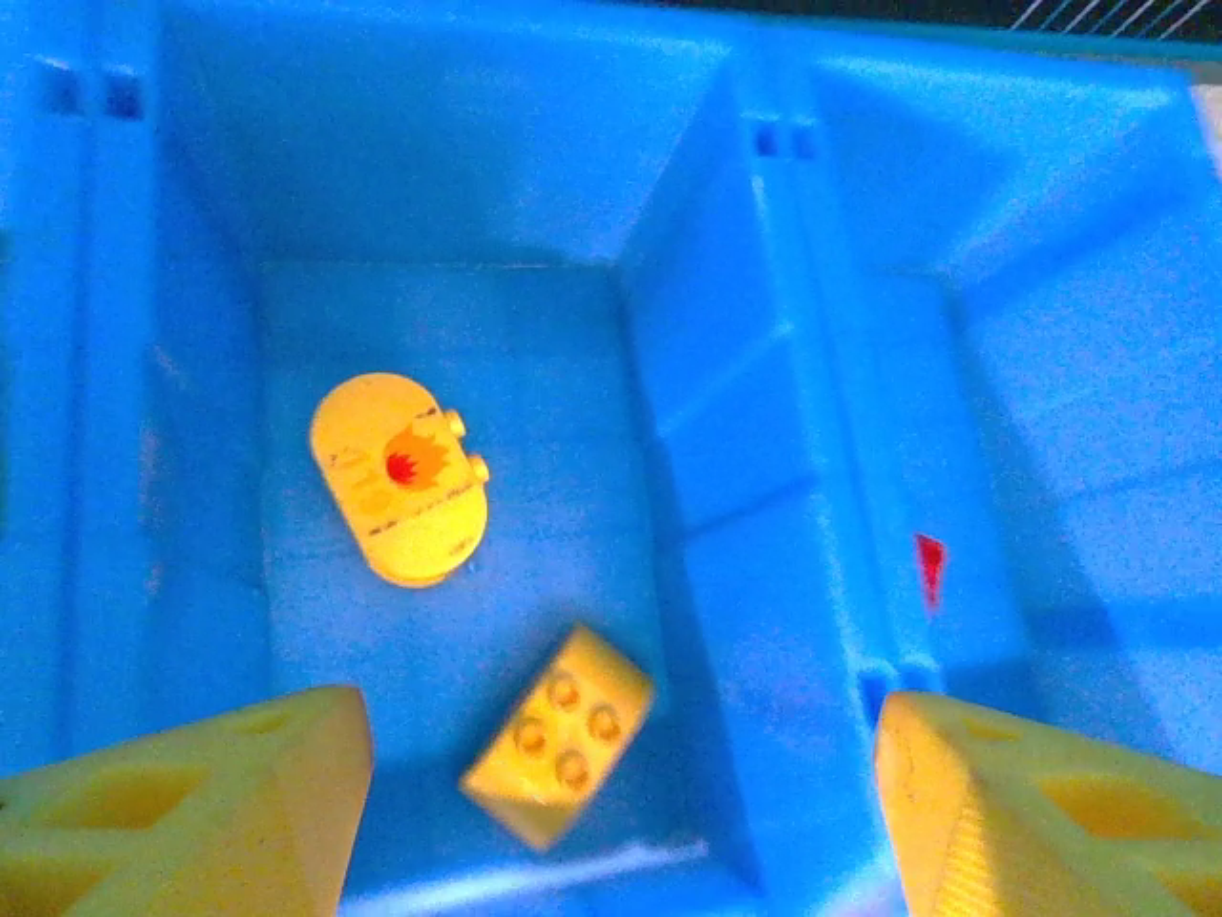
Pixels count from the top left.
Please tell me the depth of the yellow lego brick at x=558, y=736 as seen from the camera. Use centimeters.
21.8 centimeters
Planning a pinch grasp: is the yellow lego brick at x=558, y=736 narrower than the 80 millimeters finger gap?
Yes
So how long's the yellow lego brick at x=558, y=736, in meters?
0.059 meters
